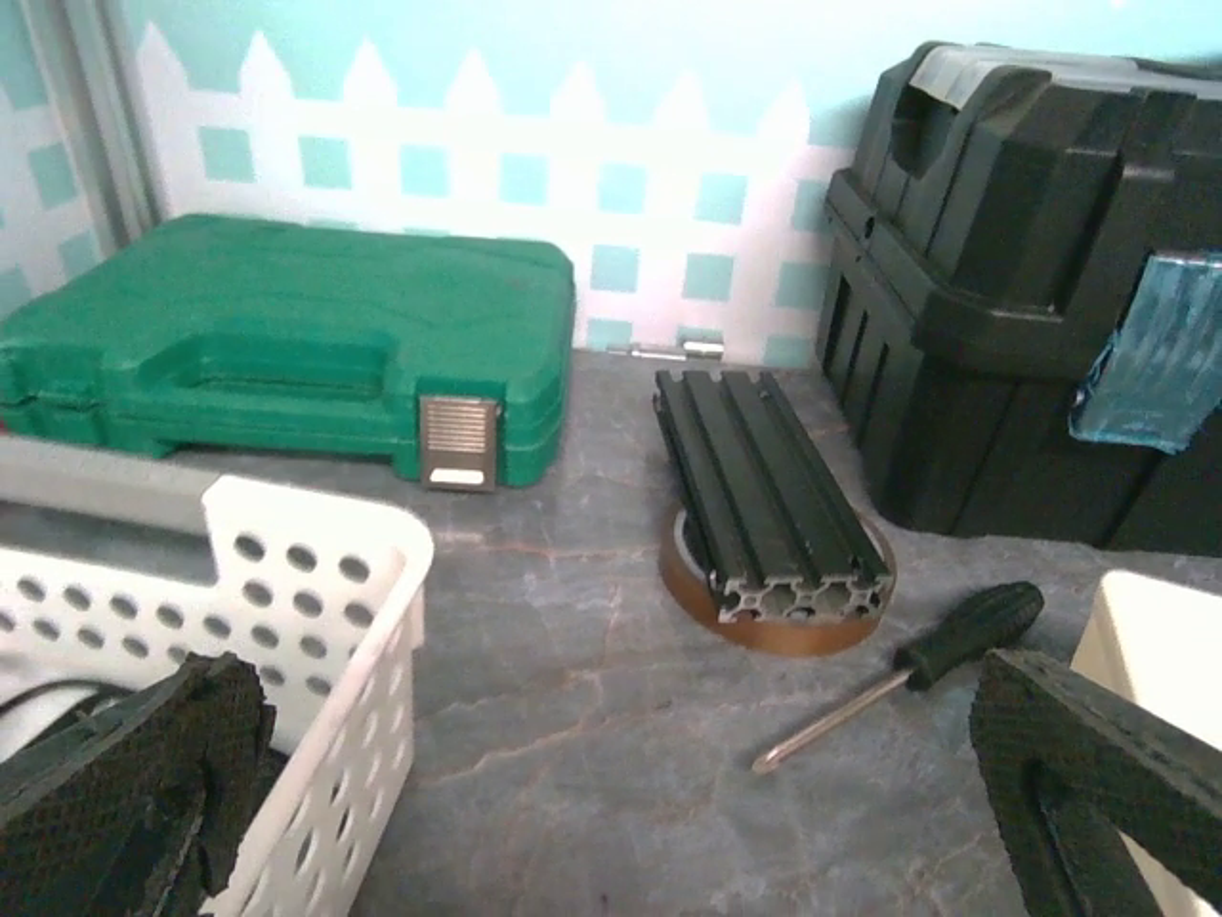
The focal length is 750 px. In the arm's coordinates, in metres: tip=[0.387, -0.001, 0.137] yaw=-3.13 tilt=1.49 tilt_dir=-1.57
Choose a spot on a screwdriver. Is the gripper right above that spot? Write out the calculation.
Screwdriver: at (917, 669)
Where the gripper would land: below the picture
Offset right in the picture ~ 0.108 m
Offset up in the picture ~ 0.124 m
Picture right, in the arm's axes = (cos(yaw), sin(yaw)) = (cos(-3.13), sin(-3.13)) = (-1.000, -0.012)
Picture up, in the arm's axes = (-sin(yaw), cos(yaw)) = (0.012, -1.000)
Move = offset right * picture right + offset up * picture up = 0.108 * (-1.000, -0.012) + 0.124 * (0.012, -1.000) = (-0.107, -0.125) m
New position = tip + move = (0.387, -0.001) + (-0.107, -0.125) = (0.280, -0.126) m
Length of the move = sqrt((-0.107)**2 + (-0.125)**2) = 0.165 m
Lined up (within 0.02 m)? 0.165 >= 0.02, so no
